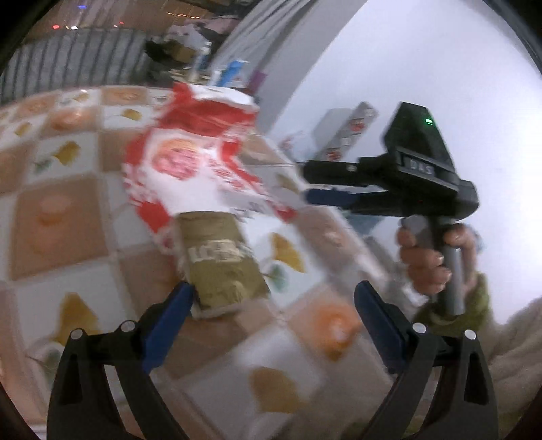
Prompt: What is the depth value of the spot at pixel (443, 248) (centimeters)?
Response: Approximately 13.8 cm.

Prompt: Next, the distance between the spot at pixel (222, 131) and the spot at pixel (186, 213). I need it in centimeters.
Response: Approximately 12.8 cm.

Prompt: If I'm looking through this camera, how far away is the spot at pixel (140, 153) (centimeters)?
Response: Approximately 18.1 cm.

Prompt: The spot at pixel (335, 308) or the spot at pixel (209, 144): which one is nearer the camera?
Response: The spot at pixel (335, 308).

Prompt: Find the depth of the spot at pixel (423, 201). I need it in centimeters.
Response: Approximately 13.7 cm.

Prompt: I'd like the distance from the camera to the spot at pixel (186, 213). I need it in centimeters.
Response: Approximately 14.1 cm.

Prompt: what is distance of the spot at pixel (222, 131) to the camera
I need it in centimeters.
Response: Approximately 21.9 cm.

